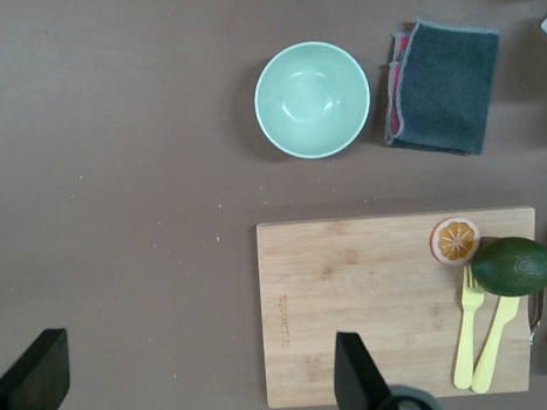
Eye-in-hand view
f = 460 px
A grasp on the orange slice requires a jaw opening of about six centimetres.
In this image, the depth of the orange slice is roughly fifty-three centimetres.
